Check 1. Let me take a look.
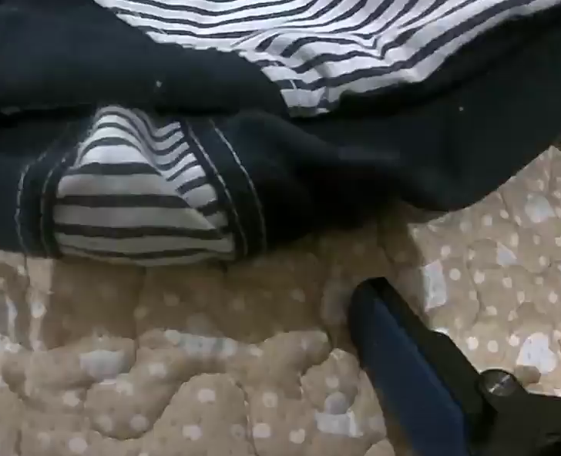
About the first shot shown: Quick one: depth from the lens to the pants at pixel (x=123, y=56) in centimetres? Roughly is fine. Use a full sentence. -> The range from the camera to the pants at pixel (x=123, y=56) is 10 centimeters.
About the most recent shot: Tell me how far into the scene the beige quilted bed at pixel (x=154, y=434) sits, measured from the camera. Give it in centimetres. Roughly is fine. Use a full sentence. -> Measured from the camera, the beige quilted bed at pixel (x=154, y=434) is 9 centimeters away.
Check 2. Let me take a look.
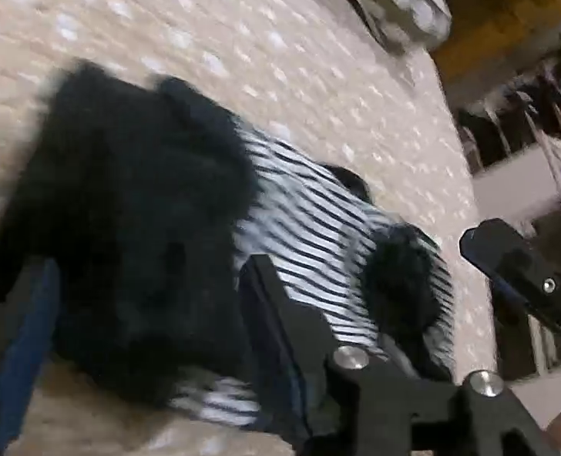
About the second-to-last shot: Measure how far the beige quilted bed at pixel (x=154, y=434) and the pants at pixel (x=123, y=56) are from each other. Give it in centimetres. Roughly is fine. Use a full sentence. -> The straight-line distance between the beige quilted bed at pixel (x=154, y=434) and the pants at pixel (x=123, y=56) is 8 centimeters.
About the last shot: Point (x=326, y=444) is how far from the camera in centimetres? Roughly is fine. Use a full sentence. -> The range from the camera to point (x=326, y=444) is 8 centimeters.
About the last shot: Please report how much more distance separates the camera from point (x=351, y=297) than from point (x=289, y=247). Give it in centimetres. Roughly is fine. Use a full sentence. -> Taking point (x=289, y=247) as the reference, point (x=351, y=297) is farther away by 4 centimeters.
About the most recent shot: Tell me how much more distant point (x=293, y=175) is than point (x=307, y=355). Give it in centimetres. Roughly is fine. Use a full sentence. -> The depth gap between point (x=307, y=355) and the farther point (x=293, y=175) is 15 centimeters.
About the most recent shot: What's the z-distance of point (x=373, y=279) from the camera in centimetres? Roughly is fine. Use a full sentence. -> The camera is separated from point (x=373, y=279) by 29 centimeters.
